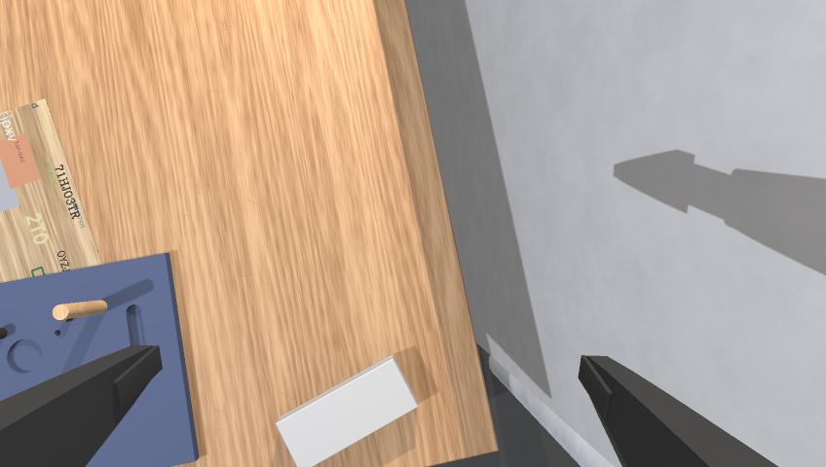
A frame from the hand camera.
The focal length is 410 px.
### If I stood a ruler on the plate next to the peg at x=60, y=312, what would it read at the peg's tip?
roughly 2.0 in

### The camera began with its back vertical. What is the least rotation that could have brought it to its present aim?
roughly 84 deg

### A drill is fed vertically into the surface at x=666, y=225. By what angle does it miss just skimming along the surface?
roughly 0 deg

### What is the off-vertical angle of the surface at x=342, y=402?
roughly 90 deg

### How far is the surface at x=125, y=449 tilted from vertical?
roughly 90 deg

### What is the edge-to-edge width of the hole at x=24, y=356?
roughly 1.4 in

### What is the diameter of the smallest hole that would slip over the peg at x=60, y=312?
roughly 0.6 in

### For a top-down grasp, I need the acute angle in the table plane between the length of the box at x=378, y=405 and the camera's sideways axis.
roughly 28 deg

